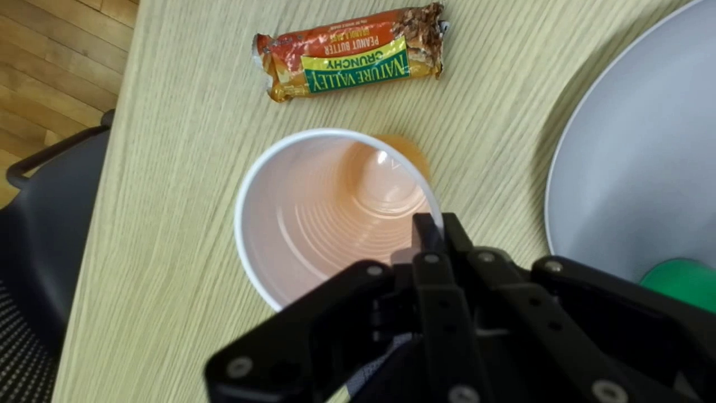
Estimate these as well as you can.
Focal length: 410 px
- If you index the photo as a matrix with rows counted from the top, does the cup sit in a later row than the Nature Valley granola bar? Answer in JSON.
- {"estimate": "yes"}
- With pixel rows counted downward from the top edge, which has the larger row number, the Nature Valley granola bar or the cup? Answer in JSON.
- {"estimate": "the cup"}
